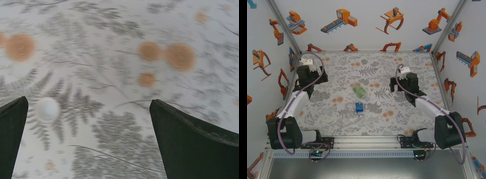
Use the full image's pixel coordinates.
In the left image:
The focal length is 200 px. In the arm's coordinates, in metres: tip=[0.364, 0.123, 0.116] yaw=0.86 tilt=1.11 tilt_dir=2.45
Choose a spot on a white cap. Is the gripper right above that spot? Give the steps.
White cap: pixel (48, 110)
Where the gripper would land: (92, 112)
Error right in the image ≈ -0.057 m
Error up in the image ≈ 0.003 m
Image right, in the arm's axes = (cos(yaw), sin(yaw)) = (cos(0.86), sin(0.86)) = (0.652, 0.758)
Image up, in the arm's axes = (-sin(yaw), cos(yaw)) = (-0.758, 0.652)
Move = error right · image right + error up · image up = -0.057 · (0.652, 0.758) + 0.003 · (-0.758, 0.652) = (-0.039, -0.041) m
New position = tip + move = (0.364, 0.123) + (-0.039, -0.041) = (0.325, 0.082) m
Distance to move = √((-0.039)² + (-0.041)²) = 0.057 m
Lined up (within 0.02 m)? 0.057 ≥ 0.02, so no
